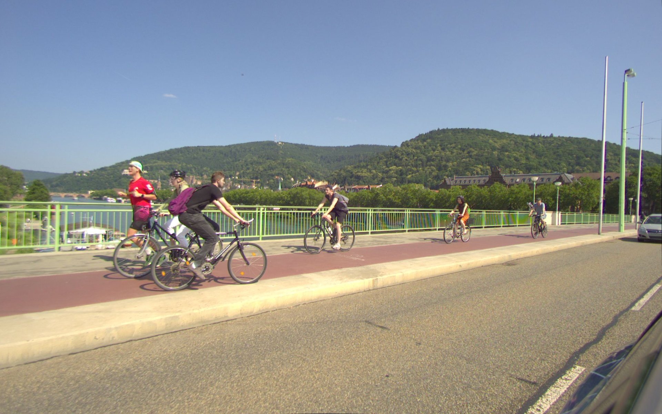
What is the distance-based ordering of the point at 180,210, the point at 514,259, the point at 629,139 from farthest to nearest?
1. the point at 629,139
2. the point at 514,259
3. the point at 180,210

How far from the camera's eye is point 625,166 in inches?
921

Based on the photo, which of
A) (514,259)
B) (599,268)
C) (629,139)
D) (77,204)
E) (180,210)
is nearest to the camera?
(180,210)

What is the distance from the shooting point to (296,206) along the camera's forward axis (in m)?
11.4

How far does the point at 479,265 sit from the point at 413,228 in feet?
22.6

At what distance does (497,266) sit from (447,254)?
1.24 meters

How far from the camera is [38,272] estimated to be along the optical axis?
5.59 m

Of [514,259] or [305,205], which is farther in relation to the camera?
[305,205]

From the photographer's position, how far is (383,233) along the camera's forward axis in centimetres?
1447

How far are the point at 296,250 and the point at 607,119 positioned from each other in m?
20.7

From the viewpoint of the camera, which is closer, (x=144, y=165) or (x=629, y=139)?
(x=144, y=165)

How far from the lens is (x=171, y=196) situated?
4.83m

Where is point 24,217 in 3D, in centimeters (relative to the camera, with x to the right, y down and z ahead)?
(-618, 28, 700)

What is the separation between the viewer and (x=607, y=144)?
19.5 m

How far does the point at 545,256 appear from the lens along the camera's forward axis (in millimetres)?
10946

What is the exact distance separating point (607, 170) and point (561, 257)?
12809mm

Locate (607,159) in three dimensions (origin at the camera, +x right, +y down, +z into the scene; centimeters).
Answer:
(1595, -240, 1948)

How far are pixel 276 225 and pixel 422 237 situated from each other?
5.82 metres

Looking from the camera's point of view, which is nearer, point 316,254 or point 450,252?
point 316,254

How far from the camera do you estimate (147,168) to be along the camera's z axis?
629 cm

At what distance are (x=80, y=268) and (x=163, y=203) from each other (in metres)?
2.56

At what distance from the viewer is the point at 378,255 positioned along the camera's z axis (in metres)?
8.48

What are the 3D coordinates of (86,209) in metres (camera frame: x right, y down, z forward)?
(-5.44, 0.15, 7.75)
